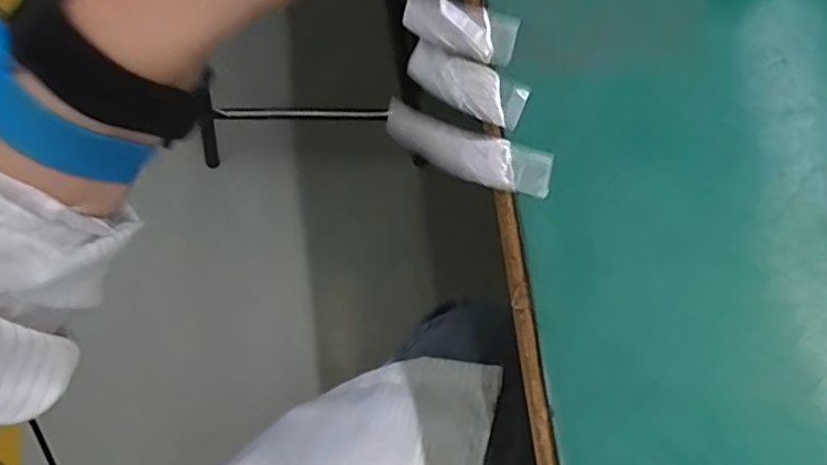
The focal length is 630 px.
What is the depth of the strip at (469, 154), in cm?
27.1
